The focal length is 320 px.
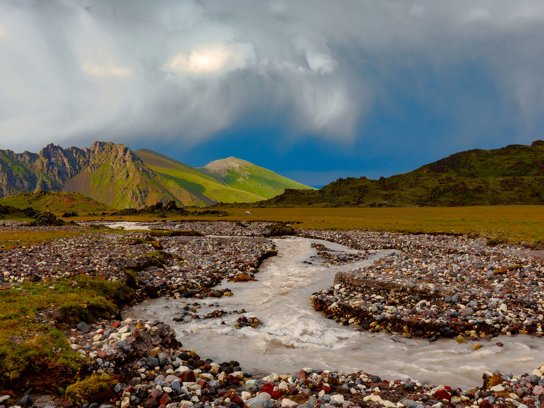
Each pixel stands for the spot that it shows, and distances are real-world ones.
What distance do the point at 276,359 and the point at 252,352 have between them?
38.2 inches

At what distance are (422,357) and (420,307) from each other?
12.9ft

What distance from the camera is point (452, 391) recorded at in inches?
312

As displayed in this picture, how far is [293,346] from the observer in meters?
12.0

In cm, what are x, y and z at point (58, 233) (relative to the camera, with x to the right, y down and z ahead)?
(-2814, 391, 4412)

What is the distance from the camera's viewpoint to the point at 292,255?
33763 millimetres

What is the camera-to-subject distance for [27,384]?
27.1 feet

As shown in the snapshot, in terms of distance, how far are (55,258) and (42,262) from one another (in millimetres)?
1790

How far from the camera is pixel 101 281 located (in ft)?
56.7

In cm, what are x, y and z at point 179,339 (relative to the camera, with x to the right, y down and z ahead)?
(-350, 520, 1247)

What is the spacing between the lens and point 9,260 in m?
21.6

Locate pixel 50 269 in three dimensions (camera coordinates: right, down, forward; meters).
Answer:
(-12.91, 3.88, 19.51)

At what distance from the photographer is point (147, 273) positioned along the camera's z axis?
22.2 metres

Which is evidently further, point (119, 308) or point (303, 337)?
point (119, 308)

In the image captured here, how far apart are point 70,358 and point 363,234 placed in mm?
44777

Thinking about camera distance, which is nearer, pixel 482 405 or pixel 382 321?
pixel 482 405

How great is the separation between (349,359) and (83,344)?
8635 mm

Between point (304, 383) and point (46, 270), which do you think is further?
point (46, 270)

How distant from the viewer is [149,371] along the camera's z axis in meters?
9.12

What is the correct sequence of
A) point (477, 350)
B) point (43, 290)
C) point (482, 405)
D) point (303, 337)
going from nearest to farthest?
point (482, 405) → point (477, 350) → point (303, 337) → point (43, 290)

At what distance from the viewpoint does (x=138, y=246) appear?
106ft

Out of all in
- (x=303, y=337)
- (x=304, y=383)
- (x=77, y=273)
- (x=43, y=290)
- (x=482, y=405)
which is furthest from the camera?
(x=77, y=273)

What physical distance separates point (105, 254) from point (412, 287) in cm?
2240
